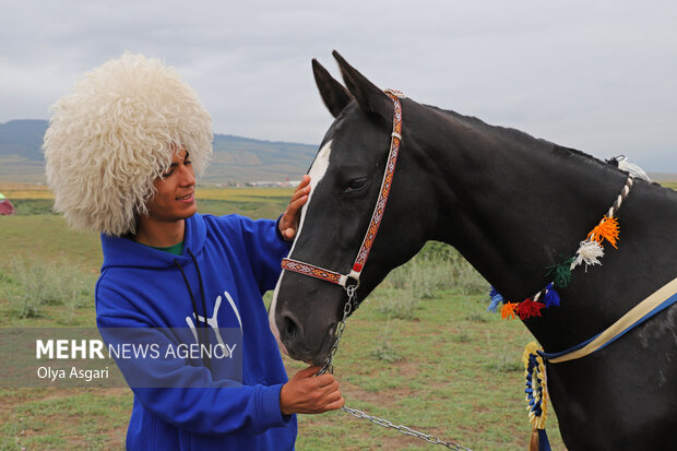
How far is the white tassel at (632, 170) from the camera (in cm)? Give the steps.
Opposite edges: (618, 163), (651, 180)
Actual size: about 18.1 cm
Size in pixels = sqrt((651 - 618)^2 + (180 - 163)^2) = 37 px
Focal length: about 530 px
Distance = focal length * actual size / size in pixels = 530 * 18.1 / 37 = 259.3 cm
